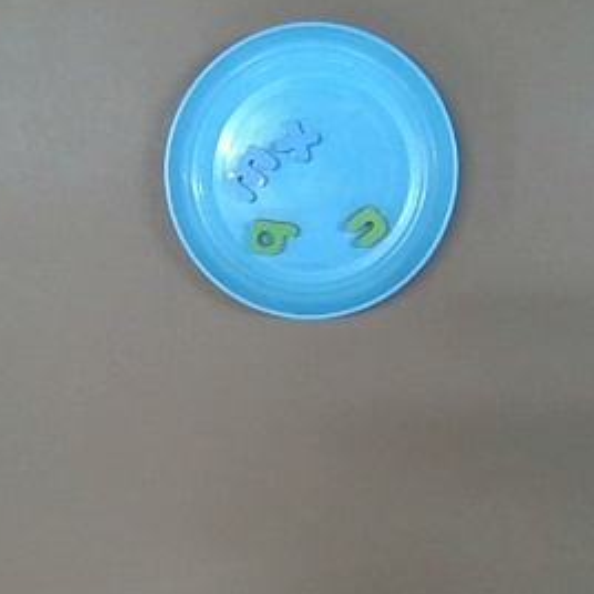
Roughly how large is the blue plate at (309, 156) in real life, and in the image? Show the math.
Real span: about 19.9 cm
Opposite edges: (311, 23), (311, 318)
Span in the image = 318 - 23 = 295 px
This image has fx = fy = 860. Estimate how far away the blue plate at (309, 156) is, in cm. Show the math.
Distance = focal length * real span / span in the image = 860 * 19.9 / 295 = 58.0 cm
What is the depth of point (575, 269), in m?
0.61
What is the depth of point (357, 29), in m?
0.57
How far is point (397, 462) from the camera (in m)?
0.64
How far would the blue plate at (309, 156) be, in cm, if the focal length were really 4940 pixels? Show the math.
Distance = focal length * real span / span in the image = 4940 * 19.9 / 295 = 333.2 cm
